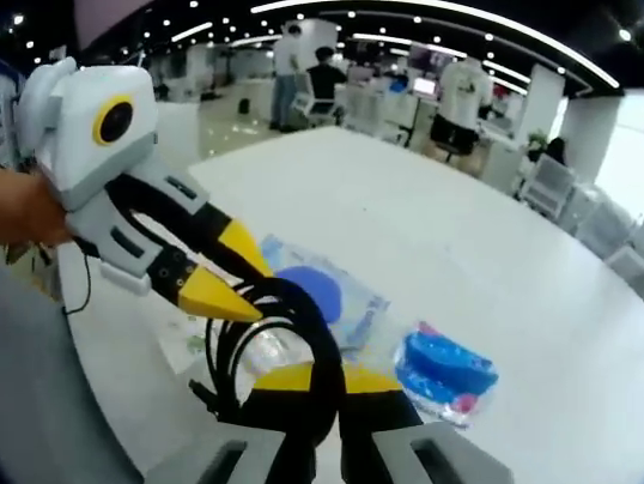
Q1. Tell me which of the surface at (360, 188) and the surface at (509, 90) is more distant from the lens.
A1. the surface at (509, 90)

Q2. The surface at (347, 351) or the surface at (432, 174): which one is nearer the camera?
A2. the surface at (347, 351)

Q3. How much distance separates the camera from the surface at (273, 119)?
A3. 350.4 centimetres

Q4. Is the surface at (499, 82) or the surface at (451, 173) the nearer one?
A4. the surface at (451, 173)

